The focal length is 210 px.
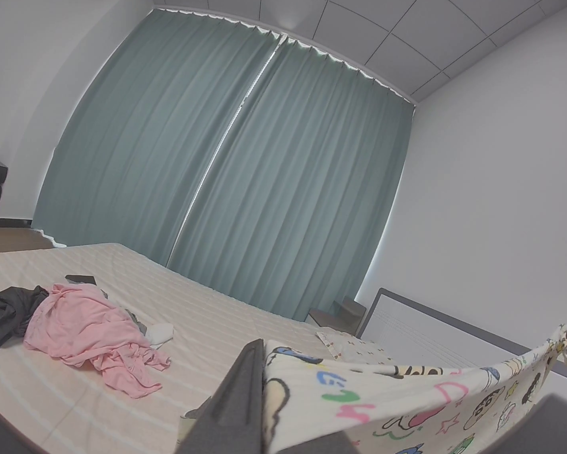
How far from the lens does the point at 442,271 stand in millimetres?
1047

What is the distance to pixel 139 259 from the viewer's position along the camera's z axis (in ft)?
3.69

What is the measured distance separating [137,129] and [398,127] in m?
2.55

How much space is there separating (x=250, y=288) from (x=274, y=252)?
1.180 feet

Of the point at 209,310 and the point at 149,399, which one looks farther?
the point at 209,310

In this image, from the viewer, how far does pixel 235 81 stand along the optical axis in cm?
162.1

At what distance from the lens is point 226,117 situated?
1.61 meters

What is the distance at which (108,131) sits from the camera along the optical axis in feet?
4.64

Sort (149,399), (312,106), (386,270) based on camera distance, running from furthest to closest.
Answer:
(312,106)
(386,270)
(149,399)

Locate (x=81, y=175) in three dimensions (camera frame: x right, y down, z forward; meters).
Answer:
(-1.856, -0.517, 1.358)

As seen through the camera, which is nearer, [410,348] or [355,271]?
[410,348]

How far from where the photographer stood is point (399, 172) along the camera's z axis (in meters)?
1.91

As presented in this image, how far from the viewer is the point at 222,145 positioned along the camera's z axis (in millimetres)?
1595

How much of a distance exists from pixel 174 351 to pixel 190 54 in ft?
7.95

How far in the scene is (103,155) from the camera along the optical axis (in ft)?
4.61

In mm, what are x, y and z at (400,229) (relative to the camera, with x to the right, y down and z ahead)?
(987, 14, 1615)

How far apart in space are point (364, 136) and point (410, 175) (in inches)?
22.23

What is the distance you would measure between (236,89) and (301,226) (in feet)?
4.45

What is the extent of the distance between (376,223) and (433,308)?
98.6cm

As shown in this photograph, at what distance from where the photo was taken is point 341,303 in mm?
1775

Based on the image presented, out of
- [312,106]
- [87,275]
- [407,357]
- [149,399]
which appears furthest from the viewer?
[312,106]

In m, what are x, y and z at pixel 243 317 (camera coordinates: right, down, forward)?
(-0.217, 0.507, 1.068)

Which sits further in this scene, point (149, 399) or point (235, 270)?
point (235, 270)
